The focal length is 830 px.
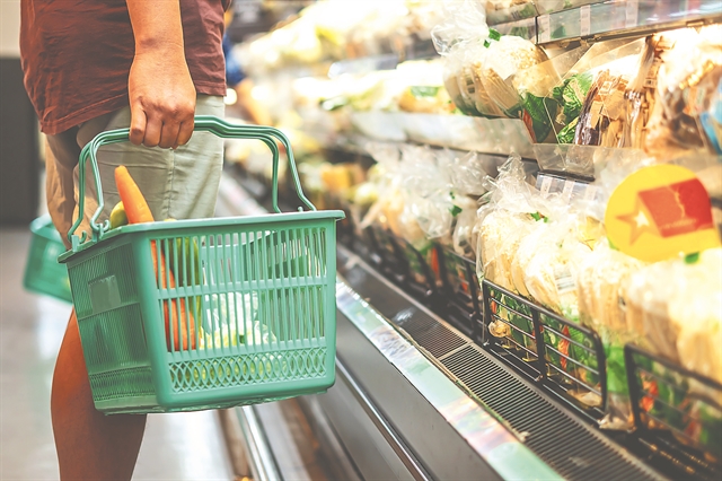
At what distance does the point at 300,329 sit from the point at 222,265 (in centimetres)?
16

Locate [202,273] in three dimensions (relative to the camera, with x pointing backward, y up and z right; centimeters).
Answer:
(-127, -5, -24)

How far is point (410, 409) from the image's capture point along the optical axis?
163cm

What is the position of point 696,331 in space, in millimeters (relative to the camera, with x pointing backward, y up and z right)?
(-1028, -112, 415)

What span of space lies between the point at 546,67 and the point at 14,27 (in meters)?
6.17

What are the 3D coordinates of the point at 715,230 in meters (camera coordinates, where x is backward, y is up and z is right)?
(-1.09, 0.01, 0.46)

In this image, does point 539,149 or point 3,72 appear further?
point 3,72

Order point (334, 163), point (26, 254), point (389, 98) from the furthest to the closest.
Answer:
point (26, 254), point (334, 163), point (389, 98)

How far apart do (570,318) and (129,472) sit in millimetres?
993

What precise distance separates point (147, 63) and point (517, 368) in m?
0.88

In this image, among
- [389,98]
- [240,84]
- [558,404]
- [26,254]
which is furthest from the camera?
[240,84]

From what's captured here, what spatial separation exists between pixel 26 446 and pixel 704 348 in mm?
2042

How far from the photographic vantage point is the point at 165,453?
2.42 m

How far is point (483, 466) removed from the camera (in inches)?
48.9

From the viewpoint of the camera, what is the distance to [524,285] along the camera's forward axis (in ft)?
4.98

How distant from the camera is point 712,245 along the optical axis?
1.08m

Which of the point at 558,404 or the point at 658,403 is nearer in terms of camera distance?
the point at 658,403

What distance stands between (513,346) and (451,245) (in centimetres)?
53

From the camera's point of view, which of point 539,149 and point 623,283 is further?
point 539,149

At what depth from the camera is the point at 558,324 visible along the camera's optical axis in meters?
1.41

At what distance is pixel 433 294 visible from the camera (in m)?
2.28

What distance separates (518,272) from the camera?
5.02 feet

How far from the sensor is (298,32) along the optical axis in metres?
4.54
